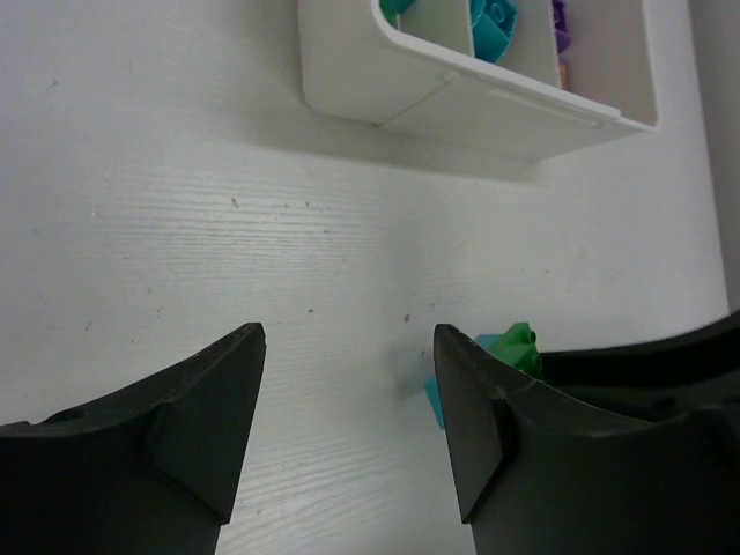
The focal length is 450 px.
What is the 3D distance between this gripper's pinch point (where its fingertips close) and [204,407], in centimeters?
6.3

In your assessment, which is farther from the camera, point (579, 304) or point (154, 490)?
point (579, 304)

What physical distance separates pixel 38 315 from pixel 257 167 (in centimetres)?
12.6

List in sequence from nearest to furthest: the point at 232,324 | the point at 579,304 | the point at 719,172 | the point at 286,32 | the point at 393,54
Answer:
the point at 393,54 → the point at 232,324 → the point at 286,32 → the point at 579,304 → the point at 719,172

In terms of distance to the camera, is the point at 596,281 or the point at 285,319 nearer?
the point at 285,319

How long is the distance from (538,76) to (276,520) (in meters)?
0.33

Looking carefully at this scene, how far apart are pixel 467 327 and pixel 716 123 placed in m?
0.60

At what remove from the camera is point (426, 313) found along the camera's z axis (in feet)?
1.01

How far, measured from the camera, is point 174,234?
22.3cm

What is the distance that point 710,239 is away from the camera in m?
0.61

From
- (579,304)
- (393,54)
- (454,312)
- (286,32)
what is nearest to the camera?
(393,54)

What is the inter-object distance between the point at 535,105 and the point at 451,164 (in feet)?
0.27

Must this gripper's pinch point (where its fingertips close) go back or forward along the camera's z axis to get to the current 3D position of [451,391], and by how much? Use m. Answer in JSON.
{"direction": "back", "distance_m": 0.025}

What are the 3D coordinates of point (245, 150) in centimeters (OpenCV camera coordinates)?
(-7.0, -7.3, 24.8)

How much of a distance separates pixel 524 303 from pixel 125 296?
288mm

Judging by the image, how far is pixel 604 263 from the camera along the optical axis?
1.465ft

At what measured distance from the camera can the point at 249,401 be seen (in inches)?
5.15

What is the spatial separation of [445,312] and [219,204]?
0.551ft

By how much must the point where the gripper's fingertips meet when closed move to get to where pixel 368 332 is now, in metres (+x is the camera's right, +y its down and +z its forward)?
(0.003, 0.014, 0.132)

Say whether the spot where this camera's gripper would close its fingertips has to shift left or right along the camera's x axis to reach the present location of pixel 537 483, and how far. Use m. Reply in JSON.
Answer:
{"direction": "right", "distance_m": 0.029}

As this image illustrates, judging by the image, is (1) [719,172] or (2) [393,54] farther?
(1) [719,172]

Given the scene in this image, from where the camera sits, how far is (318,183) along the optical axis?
0.27 metres

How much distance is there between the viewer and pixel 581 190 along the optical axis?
435mm

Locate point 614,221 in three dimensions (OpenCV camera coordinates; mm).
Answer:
(251, -65, 466)

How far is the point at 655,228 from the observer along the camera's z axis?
516mm

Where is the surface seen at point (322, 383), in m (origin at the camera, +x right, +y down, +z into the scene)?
(-0.029, 0.057, 0.260)

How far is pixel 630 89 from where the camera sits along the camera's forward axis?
0.35 metres
